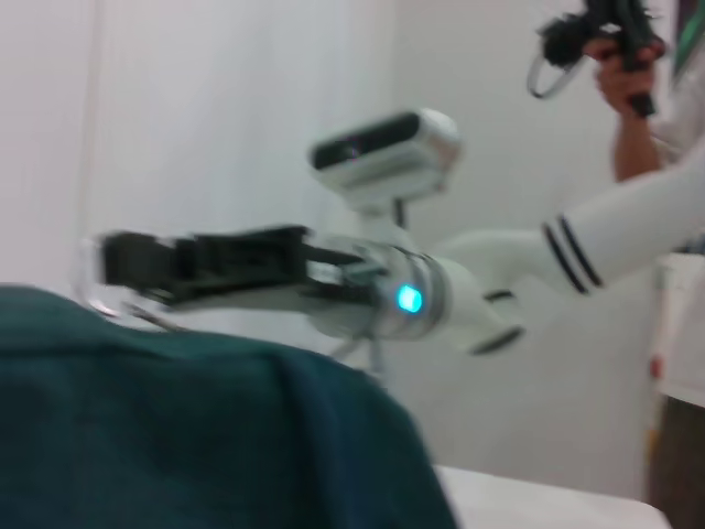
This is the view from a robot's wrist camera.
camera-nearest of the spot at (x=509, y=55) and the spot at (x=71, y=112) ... The spot at (x=71, y=112).
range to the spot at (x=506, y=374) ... 160.5 cm.
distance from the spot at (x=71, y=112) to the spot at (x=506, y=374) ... 123.1 cm.
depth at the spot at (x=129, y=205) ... 72.0 cm.
